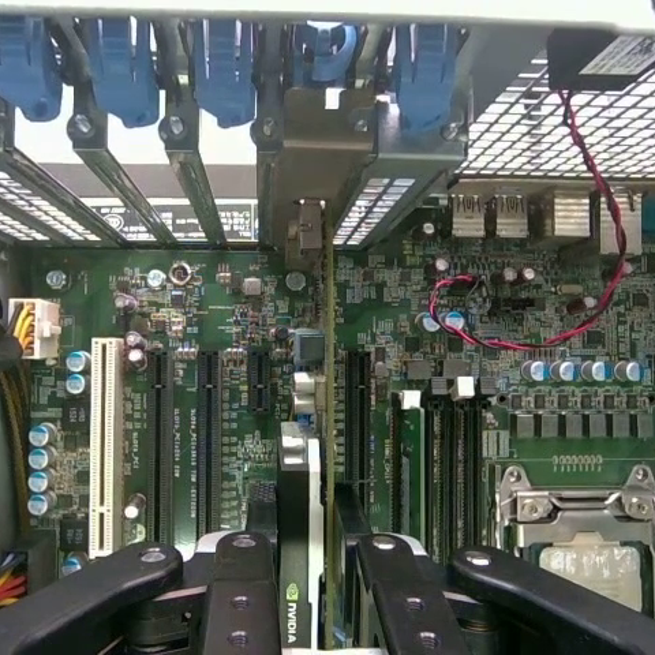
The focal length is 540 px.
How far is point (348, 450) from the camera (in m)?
0.224
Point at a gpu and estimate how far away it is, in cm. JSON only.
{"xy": [304, 479], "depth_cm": 14.4}
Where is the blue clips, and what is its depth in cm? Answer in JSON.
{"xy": [118, 62], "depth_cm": 10.2}
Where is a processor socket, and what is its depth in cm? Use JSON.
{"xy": [583, 531], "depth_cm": 22.1}
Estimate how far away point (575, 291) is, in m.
0.230
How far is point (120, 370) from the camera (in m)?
0.218
